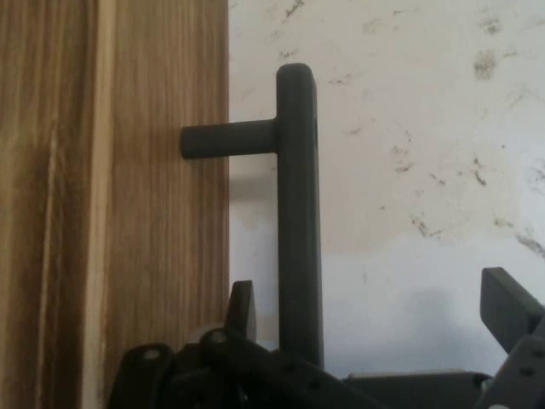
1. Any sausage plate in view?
no
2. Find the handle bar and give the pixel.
(298, 214)
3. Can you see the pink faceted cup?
no
